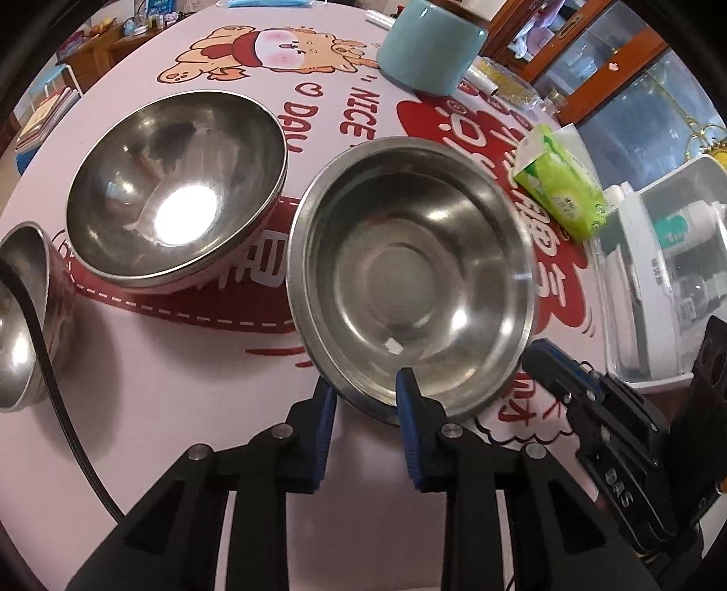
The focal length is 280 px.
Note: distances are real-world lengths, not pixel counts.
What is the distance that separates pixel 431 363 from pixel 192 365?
5.51 inches

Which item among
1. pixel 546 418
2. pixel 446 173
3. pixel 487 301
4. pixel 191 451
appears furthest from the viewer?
pixel 546 418

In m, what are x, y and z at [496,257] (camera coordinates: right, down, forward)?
(0.089, -0.034, 0.168)

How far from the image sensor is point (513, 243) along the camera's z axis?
0.158 meters

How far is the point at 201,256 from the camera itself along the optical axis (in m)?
0.091

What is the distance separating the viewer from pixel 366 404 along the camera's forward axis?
0.112 m

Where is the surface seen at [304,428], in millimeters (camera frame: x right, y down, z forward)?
(-18, 38, 82)

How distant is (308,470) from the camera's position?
2.62 inches

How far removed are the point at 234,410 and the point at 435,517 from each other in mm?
154

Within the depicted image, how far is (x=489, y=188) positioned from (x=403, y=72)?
0.746ft

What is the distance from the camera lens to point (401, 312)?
0.560ft

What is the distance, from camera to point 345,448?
150 mm

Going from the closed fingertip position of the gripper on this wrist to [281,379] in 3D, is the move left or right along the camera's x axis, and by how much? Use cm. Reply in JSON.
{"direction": "left", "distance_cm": 4.5}

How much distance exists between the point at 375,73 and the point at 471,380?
35.4cm

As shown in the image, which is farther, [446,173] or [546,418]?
[546,418]

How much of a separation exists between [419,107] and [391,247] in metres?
0.216

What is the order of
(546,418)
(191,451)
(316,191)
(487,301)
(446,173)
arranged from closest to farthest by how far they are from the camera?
(191,451) < (316,191) < (446,173) < (487,301) < (546,418)

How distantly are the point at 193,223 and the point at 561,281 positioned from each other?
0.339 meters

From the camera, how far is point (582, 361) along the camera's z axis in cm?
23.7

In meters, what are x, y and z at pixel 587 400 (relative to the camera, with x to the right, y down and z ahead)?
(0.114, 0.046, 0.102)

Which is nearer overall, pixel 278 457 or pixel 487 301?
pixel 278 457

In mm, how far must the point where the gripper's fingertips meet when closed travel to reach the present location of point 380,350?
33

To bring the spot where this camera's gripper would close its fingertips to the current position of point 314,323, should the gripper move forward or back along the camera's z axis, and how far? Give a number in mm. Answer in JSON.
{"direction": "back", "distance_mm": 21}

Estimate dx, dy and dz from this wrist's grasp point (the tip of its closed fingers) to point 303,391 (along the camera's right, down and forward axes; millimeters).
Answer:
(-33, 12, 21)

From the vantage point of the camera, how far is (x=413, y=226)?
0.169m

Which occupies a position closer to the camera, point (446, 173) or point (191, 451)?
point (191, 451)

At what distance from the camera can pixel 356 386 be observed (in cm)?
11.1
